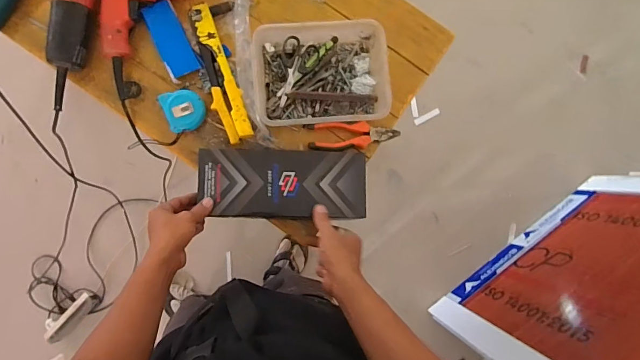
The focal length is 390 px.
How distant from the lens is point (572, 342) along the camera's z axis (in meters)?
1.00

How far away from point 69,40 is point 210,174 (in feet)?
1.03

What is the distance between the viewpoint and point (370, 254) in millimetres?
1542

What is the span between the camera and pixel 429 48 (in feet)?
2.41

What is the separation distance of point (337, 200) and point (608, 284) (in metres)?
0.89

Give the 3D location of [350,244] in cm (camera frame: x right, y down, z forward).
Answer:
(4.3, 9.6, 58.3)

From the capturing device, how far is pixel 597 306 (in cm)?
106.3

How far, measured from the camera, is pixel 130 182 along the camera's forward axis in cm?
127.6

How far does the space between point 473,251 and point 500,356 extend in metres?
0.49

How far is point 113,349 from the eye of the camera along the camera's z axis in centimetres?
40.9

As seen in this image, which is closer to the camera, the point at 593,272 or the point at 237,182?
the point at 237,182

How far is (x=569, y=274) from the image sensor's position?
1207mm

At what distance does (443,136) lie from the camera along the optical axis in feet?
5.10

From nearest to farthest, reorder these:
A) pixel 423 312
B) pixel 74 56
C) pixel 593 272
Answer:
1. pixel 74 56
2. pixel 593 272
3. pixel 423 312

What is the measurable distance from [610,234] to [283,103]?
1139 mm

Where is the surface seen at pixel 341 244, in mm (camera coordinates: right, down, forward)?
(30, 95, 579)

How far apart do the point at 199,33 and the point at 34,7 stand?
293 mm

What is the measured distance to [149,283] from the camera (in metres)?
0.48

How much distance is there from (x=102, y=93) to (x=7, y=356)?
5.654 ft

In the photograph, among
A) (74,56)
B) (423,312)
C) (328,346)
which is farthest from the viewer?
(423,312)

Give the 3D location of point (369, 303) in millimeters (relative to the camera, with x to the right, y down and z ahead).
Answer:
(64, 165, 523)

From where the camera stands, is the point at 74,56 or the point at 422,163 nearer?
the point at 74,56

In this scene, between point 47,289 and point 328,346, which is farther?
point 47,289
